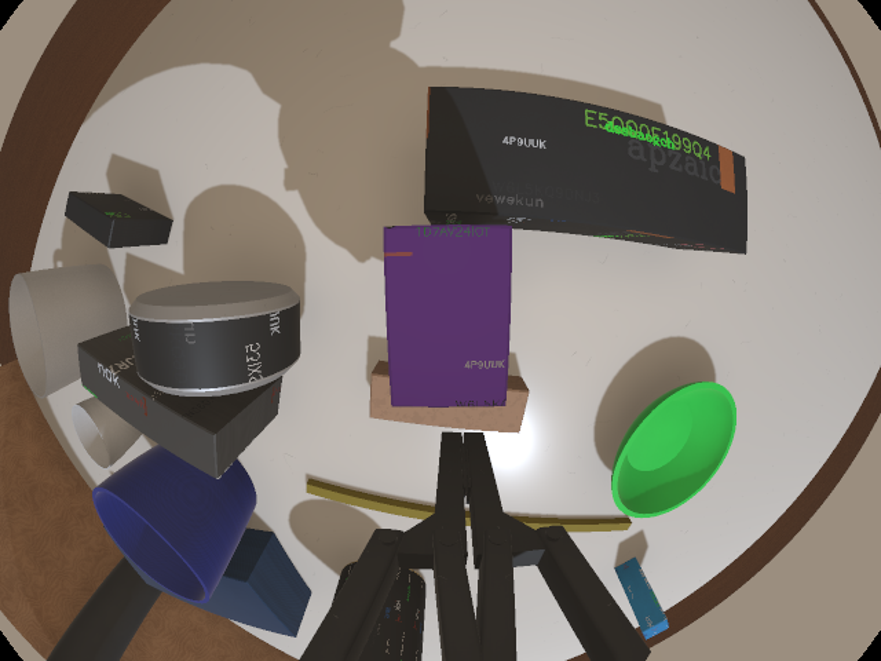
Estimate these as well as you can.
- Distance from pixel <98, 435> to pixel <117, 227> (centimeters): 19.8
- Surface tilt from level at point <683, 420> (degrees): 0
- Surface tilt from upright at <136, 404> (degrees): 90
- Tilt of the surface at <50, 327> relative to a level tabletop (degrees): 89
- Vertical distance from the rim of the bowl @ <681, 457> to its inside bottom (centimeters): 2.6
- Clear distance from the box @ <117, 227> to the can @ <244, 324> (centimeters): 4.6
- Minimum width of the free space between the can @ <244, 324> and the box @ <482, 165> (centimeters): 6.6
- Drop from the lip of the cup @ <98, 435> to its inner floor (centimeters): 5.1
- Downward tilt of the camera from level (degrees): 76
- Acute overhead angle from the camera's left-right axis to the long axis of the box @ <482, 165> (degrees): 1
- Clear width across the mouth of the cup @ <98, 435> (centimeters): 5.5
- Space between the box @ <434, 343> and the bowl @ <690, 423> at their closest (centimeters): 10.0
